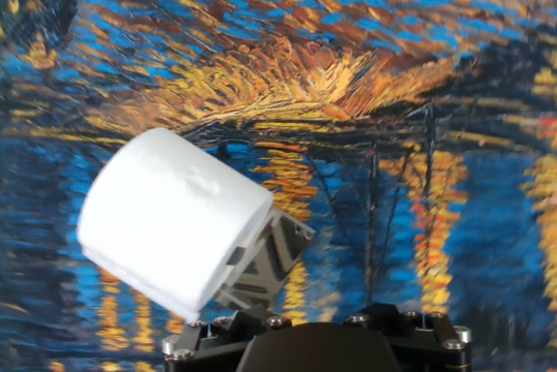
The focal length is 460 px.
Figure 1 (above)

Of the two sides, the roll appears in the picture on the left.
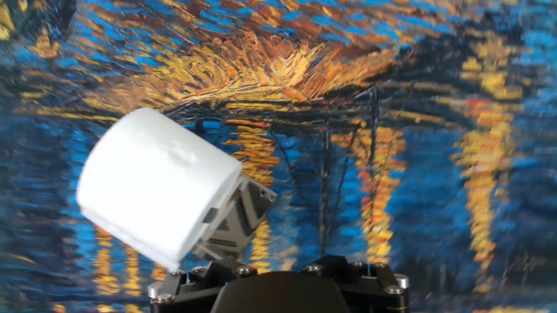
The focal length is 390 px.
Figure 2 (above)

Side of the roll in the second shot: left.
